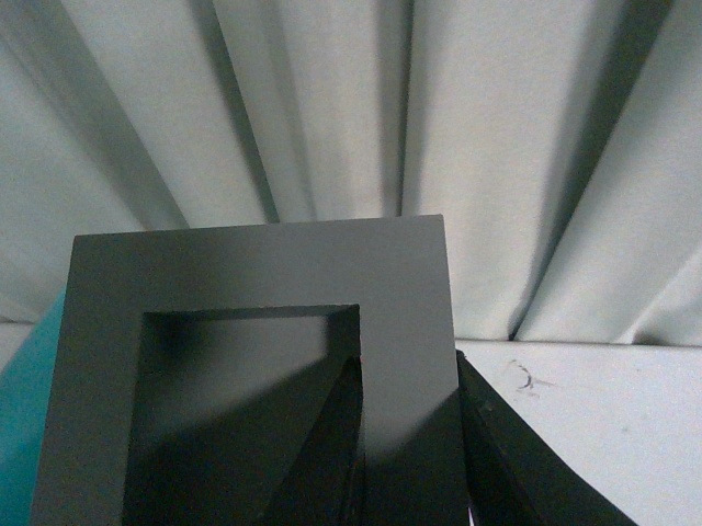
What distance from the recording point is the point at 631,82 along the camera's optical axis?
22.5cm

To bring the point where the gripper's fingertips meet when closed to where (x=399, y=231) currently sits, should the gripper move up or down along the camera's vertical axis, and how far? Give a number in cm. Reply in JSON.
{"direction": "up", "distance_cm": 3.0}

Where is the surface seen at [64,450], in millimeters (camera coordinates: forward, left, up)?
(89, 59, -38)

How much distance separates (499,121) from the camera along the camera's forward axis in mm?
236

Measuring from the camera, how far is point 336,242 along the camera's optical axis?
96mm

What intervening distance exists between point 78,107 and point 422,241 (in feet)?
0.94

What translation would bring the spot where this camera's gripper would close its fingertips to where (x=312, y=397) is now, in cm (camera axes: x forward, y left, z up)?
(0.1, 1.7, -0.7)

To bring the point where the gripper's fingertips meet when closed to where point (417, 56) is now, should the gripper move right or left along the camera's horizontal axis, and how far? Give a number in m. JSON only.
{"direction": "right", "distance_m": 0.024}

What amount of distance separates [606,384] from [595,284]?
0.12 m

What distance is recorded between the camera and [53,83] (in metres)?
0.27

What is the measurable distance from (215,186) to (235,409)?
21.3cm

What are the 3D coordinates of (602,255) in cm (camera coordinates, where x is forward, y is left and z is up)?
(30.5, -17.7, 0.9)

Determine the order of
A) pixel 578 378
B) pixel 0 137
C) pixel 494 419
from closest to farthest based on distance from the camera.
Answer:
pixel 494 419
pixel 0 137
pixel 578 378

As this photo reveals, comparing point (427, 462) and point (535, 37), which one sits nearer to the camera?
point (427, 462)

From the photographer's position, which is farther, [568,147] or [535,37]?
[568,147]

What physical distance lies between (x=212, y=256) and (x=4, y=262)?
1.359 ft

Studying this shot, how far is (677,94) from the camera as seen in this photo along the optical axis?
210 mm

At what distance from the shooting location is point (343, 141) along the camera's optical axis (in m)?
0.25

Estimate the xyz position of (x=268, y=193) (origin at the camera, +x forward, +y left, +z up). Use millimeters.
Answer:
(306, 58, 52)

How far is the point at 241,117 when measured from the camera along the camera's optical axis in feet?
0.85

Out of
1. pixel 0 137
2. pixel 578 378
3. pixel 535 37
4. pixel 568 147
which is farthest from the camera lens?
pixel 578 378

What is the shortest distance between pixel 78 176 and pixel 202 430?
27.4cm

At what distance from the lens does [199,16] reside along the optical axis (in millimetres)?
213

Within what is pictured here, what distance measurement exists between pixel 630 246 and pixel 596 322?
110 millimetres

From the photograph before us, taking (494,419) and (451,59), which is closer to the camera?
(494,419)

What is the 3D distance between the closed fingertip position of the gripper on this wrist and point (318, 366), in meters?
0.02

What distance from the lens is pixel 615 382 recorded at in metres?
0.39
